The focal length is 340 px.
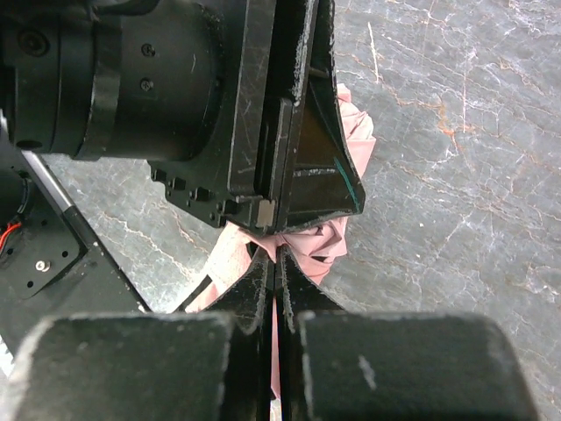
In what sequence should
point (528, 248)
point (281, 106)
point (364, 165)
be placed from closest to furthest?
point (281, 106) → point (364, 165) → point (528, 248)

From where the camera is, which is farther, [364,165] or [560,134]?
[560,134]

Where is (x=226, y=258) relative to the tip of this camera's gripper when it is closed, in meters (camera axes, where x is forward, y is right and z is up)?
(0.007, -0.022, -0.004)

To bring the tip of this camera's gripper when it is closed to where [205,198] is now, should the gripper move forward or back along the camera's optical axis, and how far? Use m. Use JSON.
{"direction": "back", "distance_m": 0.019}

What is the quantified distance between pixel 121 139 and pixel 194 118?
0.075 feet

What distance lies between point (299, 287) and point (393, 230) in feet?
0.689

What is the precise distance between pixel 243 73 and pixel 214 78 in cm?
1.0

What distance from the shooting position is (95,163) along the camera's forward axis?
13.30 inches

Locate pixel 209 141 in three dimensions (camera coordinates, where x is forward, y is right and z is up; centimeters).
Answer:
(11.8, -2.4, 2.4)

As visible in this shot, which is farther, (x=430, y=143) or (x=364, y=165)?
(x=430, y=143)

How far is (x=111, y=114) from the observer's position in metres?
0.094

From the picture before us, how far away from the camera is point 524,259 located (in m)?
0.267

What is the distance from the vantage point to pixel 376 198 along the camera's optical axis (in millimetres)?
294

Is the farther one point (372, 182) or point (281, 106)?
point (372, 182)

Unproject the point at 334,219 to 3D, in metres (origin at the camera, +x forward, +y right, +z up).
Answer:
(0.171, 0.027, -0.004)

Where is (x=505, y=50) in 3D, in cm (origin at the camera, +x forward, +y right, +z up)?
(31.1, 20.7, 14.8)

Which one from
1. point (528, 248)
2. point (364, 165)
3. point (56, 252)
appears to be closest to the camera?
point (364, 165)

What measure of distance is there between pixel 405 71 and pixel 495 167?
0.388 feet

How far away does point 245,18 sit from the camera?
0.100 m

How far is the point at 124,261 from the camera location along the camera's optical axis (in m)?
0.310

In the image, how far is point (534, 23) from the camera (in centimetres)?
31.4

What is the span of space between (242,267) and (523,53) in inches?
13.03

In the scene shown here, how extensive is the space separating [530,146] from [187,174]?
11.65 inches

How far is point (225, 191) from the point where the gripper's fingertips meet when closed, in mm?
47

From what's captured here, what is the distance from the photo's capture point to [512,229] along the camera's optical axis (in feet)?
0.898

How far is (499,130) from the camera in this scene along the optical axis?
0.965 feet

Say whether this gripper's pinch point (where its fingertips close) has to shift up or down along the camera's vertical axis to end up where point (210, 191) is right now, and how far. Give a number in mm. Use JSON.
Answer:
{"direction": "up", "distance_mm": 25}
